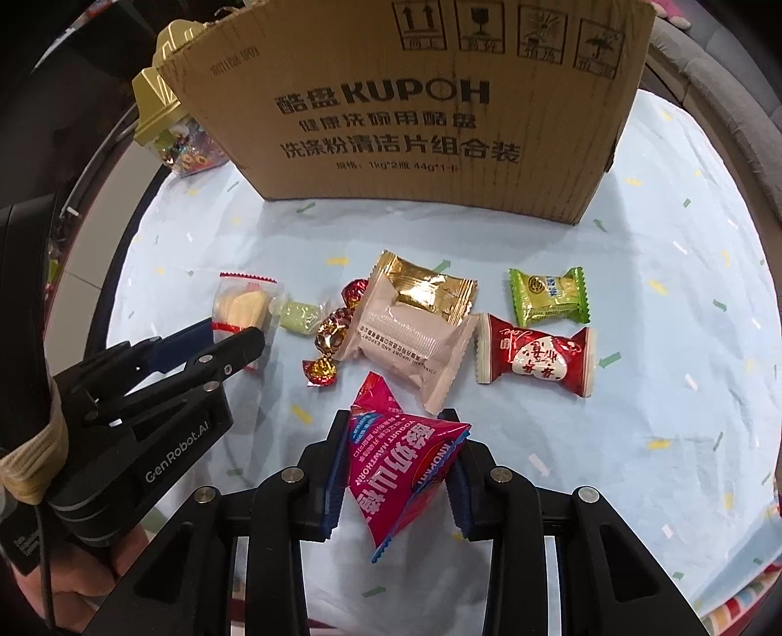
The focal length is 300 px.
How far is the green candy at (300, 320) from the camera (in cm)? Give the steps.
True size ~ 1.9 cm
Endpoints: (297, 334), (304, 303)
Apparent size = sqrt((304 - 297)**2 + (334 - 303)**2) = 32 px
Distance = focal length * true size / apparent size = 300 * 1.9 / 32 = 17.8 cm
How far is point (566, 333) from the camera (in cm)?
14.5
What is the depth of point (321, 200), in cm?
20.0
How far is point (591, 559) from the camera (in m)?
0.041
